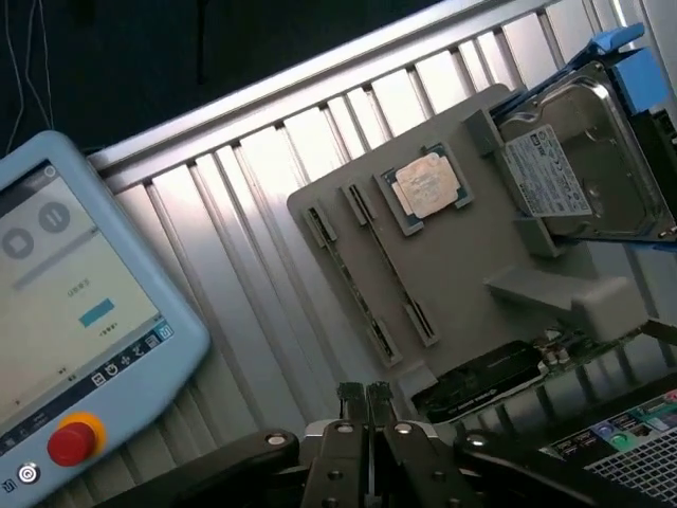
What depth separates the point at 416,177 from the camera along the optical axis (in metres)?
0.331

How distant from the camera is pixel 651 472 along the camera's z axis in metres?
0.290

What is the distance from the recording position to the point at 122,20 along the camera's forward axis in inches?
43.80

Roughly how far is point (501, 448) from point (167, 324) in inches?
11.15

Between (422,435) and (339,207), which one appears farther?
(339,207)

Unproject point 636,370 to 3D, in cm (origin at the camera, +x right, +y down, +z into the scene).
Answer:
(27.0, 10.1, 37.2)

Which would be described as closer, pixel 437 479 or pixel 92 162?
pixel 437 479

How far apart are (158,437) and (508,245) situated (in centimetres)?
34.3

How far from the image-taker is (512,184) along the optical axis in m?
0.332

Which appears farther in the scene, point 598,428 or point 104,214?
point 598,428

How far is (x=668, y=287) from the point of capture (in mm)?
367

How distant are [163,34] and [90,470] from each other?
1.122 metres

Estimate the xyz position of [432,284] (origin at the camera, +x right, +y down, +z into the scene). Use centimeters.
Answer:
(8.0, 2.1, 35.1)

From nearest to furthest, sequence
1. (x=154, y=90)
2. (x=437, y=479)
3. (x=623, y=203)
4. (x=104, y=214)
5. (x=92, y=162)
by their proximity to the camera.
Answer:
(x=437, y=479)
(x=623, y=203)
(x=104, y=214)
(x=92, y=162)
(x=154, y=90)

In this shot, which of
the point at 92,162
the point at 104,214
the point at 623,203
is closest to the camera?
the point at 623,203

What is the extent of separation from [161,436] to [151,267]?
154 mm

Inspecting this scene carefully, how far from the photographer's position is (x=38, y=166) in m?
0.313

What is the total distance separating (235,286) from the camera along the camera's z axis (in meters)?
0.353

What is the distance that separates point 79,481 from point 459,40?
498mm

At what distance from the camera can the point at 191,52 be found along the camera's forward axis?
111.3cm

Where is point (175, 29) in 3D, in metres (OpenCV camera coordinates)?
(-0.438, -0.620, 1.112)

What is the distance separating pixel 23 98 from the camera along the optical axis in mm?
1124

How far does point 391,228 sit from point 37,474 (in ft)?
1.111
